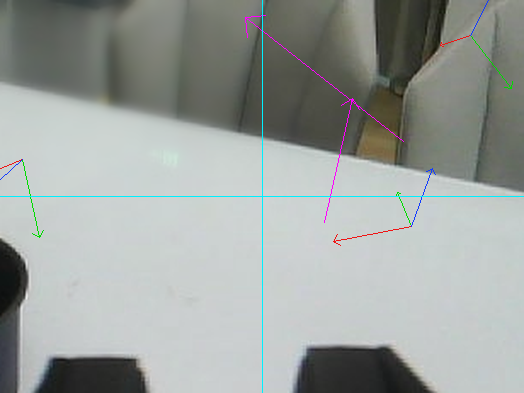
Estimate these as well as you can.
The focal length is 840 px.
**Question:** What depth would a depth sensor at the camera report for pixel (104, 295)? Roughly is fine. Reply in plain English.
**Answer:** In camera coordinates, pixel (104, 295) has a depth of 63 centimeters.

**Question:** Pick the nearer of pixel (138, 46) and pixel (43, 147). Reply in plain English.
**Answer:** Looking at pixel (138, 46) and pixel (43, 147), the camera sits closer to pixel (43, 147).

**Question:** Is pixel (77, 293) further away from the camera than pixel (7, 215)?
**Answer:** no

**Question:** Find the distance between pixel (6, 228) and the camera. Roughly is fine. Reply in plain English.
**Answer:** Measured from the camera, pixel (6, 228) is 71 centimeters away.

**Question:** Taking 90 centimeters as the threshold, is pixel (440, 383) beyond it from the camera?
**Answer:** no

